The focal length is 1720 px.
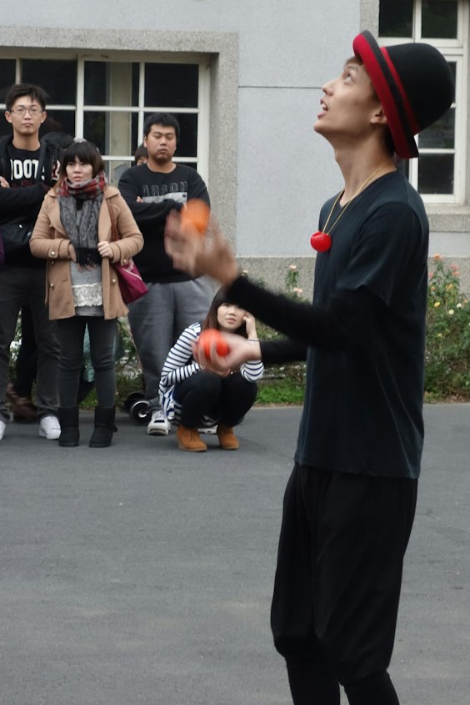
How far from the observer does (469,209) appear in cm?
1553

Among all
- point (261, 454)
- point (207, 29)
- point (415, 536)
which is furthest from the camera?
point (207, 29)

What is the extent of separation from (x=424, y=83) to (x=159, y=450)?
693 centimetres

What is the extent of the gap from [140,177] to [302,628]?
7.64 meters

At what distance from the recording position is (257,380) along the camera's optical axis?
12.4 m

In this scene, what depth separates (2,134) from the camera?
594 inches

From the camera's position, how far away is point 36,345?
11.7 metres

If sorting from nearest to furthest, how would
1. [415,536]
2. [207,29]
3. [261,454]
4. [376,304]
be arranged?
[376,304]
[415,536]
[261,454]
[207,29]

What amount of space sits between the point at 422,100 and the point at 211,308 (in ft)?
21.1

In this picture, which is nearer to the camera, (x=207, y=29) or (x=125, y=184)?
(x=125, y=184)

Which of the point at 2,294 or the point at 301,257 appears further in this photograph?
the point at 301,257

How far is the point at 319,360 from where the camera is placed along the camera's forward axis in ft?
13.4

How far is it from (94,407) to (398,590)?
861cm

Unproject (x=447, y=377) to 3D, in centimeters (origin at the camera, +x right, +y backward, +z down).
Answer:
(167, -1347, 20)

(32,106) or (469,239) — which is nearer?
(32,106)

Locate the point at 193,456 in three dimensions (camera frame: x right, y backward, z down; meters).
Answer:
(-0.25, -10.53, 0.64)

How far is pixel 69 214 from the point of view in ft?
35.7

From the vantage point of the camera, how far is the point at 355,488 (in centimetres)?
403

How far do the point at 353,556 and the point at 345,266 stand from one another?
0.68m

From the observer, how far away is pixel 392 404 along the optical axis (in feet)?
13.3

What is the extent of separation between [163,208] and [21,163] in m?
0.99

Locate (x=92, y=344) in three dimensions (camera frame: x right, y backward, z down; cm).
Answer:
(-90, -1094, -5)

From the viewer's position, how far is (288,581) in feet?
13.8
